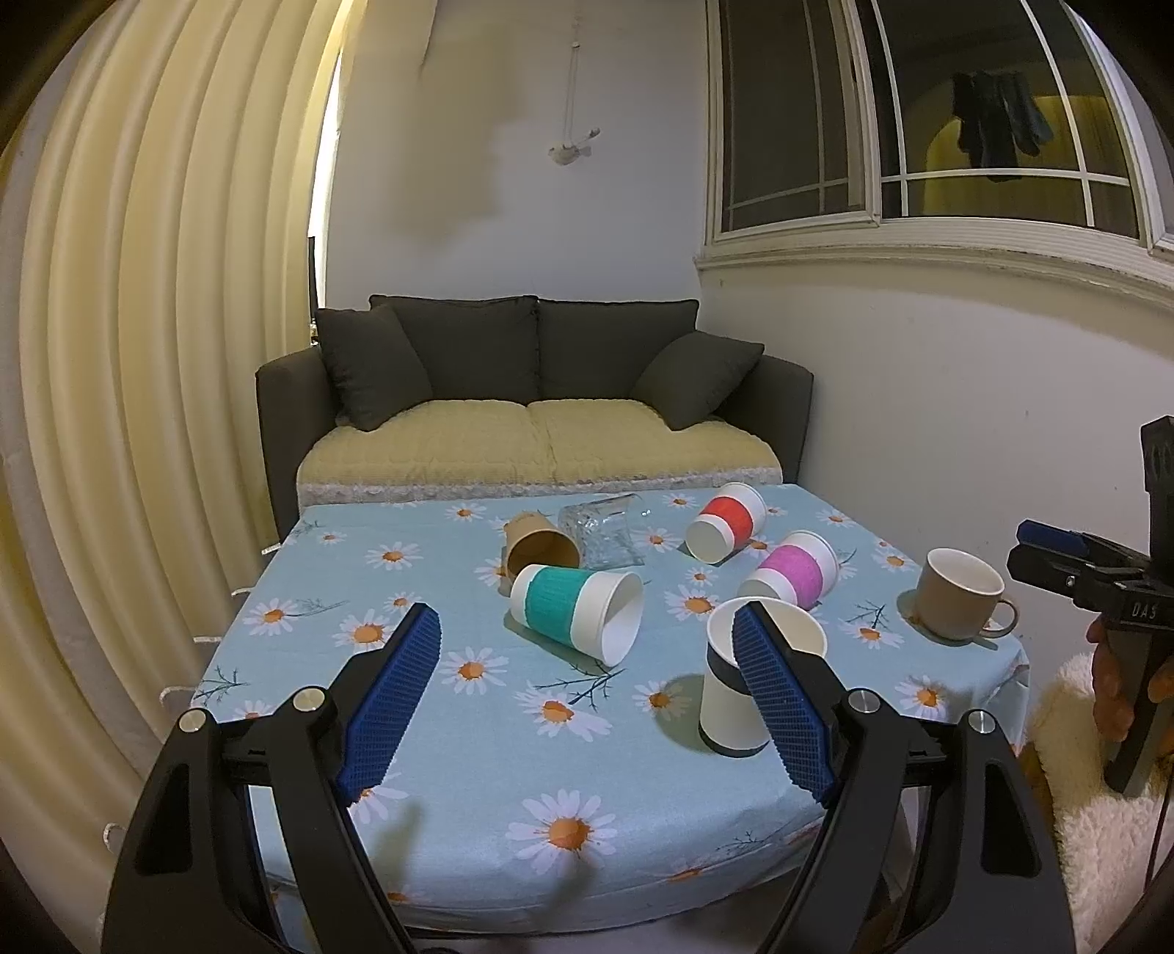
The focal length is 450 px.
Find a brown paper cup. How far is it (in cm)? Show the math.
Location: (532, 538)
Endpoints: (505, 547), (568, 537)
Span in the image = √((568 − 505)² + (547 − 537)²) = 64 px
Real span ≈ 6.1 cm
Distance = focal length × real span / span in the image = 450 × 6.1 / 64 = 42.9 cm
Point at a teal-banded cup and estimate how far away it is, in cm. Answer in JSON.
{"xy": [585, 610], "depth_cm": 31.8}
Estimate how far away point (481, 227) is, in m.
1.342
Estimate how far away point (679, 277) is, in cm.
154.8
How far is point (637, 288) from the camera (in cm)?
153.4
